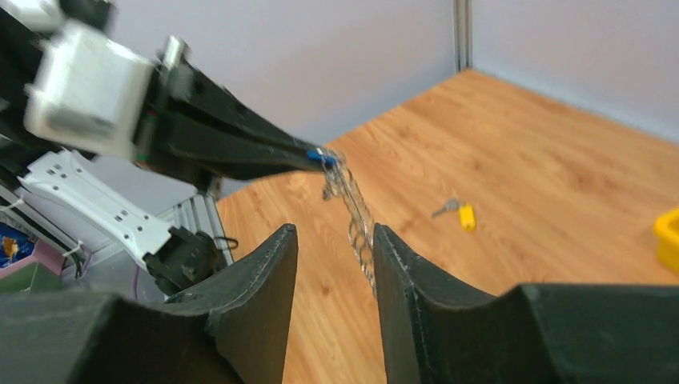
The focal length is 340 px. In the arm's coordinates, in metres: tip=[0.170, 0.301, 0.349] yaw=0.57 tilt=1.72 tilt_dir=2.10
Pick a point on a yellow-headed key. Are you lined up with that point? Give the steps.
Yellow-headed key: pixel (466, 216)
Spot straight below the gripper: below the image
Offset right in the image ≈ 0.129 m
Offset up in the image ≈ 0.279 m
Image right, in the arm's axes = (cos(yaw), sin(yaw)) = (cos(0.57), sin(0.57)) = (0.842, 0.540)
Image up, in the arm's axes = (-sin(yaw), cos(yaw)) = (-0.540, 0.842)
Move = offset right × image right + offset up × image up = 0.129 × (0.842, 0.540) + 0.279 × (-0.540, 0.842) = (-0.042, 0.305) m
Goal = tip + move = (0.170, 0.301) + (-0.042, 0.305) = (0.128, 0.606) m
Length of the move = √((-0.042)² + 0.305²) = 0.308 m
Lined up (within 0.02 m)? 0.308 ≥ 0.02, so no
